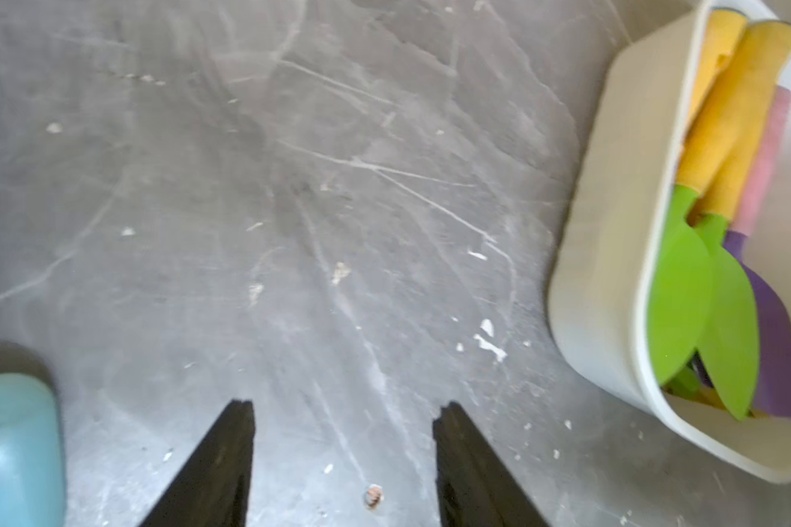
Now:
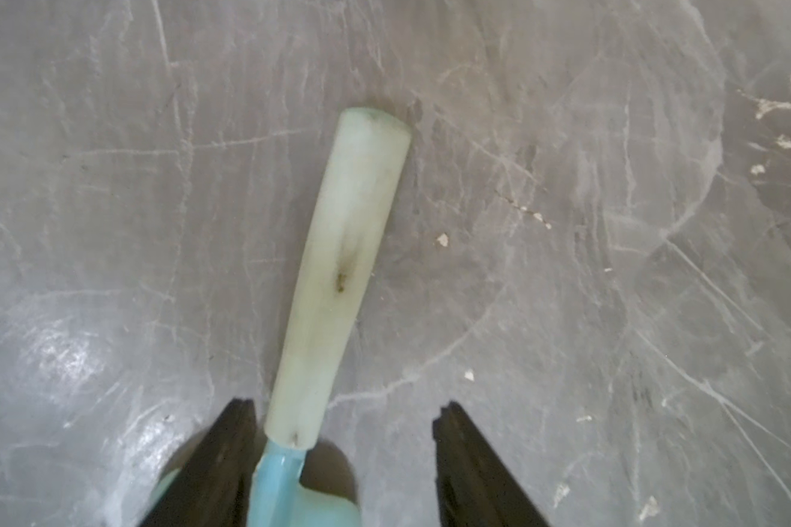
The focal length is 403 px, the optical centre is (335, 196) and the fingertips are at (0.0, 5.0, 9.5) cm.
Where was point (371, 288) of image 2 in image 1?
out of view
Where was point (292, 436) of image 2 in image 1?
out of view
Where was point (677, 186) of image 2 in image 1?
[274, 13]
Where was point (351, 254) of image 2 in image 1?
out of view
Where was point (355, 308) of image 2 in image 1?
out of view
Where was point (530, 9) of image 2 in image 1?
out of view
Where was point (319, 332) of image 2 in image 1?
out of view
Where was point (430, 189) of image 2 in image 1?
[21, 88]
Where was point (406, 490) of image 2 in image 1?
[100, 347]
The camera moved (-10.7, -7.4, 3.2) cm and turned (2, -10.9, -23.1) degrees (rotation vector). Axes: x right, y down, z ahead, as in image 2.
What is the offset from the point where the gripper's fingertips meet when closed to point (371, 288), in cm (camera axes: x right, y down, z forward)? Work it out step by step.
Match in image 1: out of view, so can't triangulate
Depth ~ 15.0 cm
Right of the camera ~ 1.3 cm
Down from the camera ~ 3.2 cm
Offset = (right, down, depth) - fingertips = (1.3, 3.2, 15.0) - (0.0, 5.0, 9.5) = (1.3, -1.8, 5.5) cm
Between the fingers? no
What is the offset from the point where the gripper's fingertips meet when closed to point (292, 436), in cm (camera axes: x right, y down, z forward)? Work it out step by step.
Match in image 1: out of view, so can't triangulate
Depth ~ 12.3 cm
Right of the camera ~ -1.3 cm
Down from the camera ~ 6.9 cm
Offset = (right, down, depth) - fingertips = (-1.3, 6.9, 12.3) - (0.0, 5.0, 9.5) = (-1.3, 1.9, 2.8) cm
Between the fingers? no
